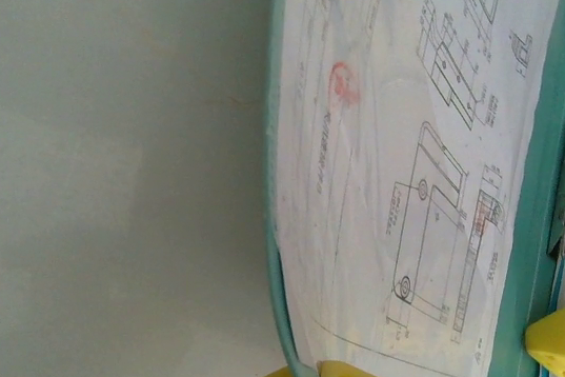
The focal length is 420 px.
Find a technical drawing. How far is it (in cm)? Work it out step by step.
Location: (521, 46)
Edges: (521, 39), (521, 75)
Size in the image = 75 - 39 = 36 px
Actual size: about 2.3 cm
Depth = focal length * actual size / size in the image = 420 * 2.3 / 36 = 26.8 cm
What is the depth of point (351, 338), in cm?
17.2
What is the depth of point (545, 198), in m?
0.265
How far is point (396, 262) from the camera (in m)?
0.192
